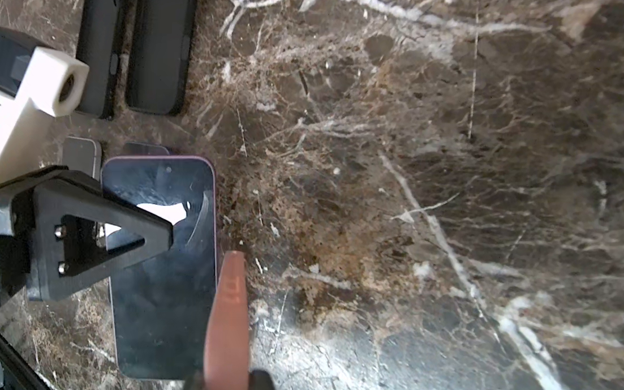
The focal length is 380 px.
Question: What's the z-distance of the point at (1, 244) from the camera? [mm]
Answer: Roughly 173 mm.

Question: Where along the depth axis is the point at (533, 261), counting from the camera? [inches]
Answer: The point at (533, 261) sits about 7.8 in away.

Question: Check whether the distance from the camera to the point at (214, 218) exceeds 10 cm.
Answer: yes

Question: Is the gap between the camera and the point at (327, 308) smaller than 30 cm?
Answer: yes

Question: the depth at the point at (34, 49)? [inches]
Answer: The point at (34, 49) sits about 6.8 in away.

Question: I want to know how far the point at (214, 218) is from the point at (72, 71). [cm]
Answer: Around 11.7 cm, point to point.

